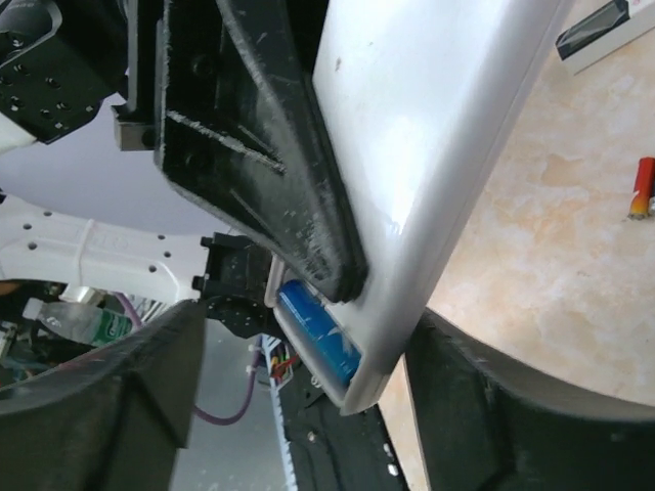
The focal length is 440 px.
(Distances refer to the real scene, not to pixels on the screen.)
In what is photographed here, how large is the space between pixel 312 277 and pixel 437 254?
0.03 meters

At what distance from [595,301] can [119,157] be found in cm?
62.6

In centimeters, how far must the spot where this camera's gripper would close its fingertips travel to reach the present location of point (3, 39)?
19.4

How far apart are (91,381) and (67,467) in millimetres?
19

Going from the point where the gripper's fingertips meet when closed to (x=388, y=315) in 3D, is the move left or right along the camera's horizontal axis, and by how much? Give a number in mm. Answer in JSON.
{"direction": "right", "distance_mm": 24}

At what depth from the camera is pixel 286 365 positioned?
51.1 cm

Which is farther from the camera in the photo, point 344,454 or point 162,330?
point 344,454

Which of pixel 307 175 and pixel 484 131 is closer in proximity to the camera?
pixel 484 131

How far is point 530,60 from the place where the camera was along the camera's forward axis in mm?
76

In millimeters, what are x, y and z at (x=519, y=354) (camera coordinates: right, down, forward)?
(140, 80, 326)

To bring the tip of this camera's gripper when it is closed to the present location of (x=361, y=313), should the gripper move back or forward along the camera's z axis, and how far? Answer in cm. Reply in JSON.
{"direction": "back", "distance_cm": 3.5}

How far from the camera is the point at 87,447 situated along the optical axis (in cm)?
6.6

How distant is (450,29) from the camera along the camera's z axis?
7.8 centimetres

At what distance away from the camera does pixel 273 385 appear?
51.4 cm

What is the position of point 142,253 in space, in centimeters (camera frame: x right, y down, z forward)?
(-17.1, 0.7, 40.3)

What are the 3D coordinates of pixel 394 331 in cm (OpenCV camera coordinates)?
(1.7, 2.1, 11.0)

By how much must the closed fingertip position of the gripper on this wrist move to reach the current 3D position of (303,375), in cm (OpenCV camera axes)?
(-1.7, 12.0, 32.9)

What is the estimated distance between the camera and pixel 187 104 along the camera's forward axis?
136 mm

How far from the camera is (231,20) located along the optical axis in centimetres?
10.8

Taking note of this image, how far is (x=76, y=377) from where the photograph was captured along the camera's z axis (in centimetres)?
7.9

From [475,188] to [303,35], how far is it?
0.215 feet

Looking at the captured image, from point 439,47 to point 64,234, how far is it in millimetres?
399

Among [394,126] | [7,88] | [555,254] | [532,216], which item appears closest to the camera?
[394,126]

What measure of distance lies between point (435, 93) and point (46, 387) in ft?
0.29

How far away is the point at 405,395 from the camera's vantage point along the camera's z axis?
0.38 m

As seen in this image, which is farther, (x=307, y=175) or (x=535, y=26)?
(x=307, y=175)

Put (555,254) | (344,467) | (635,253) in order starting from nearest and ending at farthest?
(635,253)
(555,254)
(344,467)
